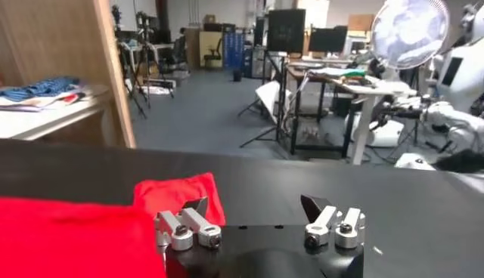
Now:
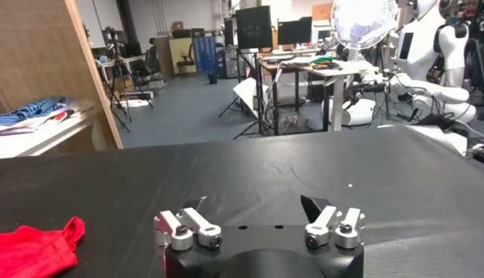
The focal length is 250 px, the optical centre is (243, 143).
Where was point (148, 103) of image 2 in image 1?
[169, 92]
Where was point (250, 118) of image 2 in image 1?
[268, 123]
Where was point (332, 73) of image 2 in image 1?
[363, 91]
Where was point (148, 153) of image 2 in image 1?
[145, 159]
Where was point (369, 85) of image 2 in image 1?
[403, 110]
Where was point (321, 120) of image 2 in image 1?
[342, 136]
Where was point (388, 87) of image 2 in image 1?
[424, 115]
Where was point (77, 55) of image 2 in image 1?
[97, 38]
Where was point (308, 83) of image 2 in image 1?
[334, 95]
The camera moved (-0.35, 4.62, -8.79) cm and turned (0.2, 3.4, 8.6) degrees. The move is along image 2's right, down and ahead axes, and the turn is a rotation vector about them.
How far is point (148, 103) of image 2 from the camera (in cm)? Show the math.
Match in image 1: (169, 92)
Lens distortion: small
Without the rotation = (169, 92) rotated by (-0.2, -3.4, -8.6) degrees = (146, 105)
Parallax in x = 146 - 148 = -2 px, too small to triangulate
Depth ≈ 434.9 cm
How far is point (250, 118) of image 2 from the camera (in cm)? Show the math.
Match in image 1: (268, 123)
Lens distortion: small
Without the rotation = (268, 123) rotated by (-0.2, -3.4, -8.6) degrees = (250, 122)
Parallax in y = 122 - 118 = 4 px, too small to triangulate
Depth ≈ 328.1 cm
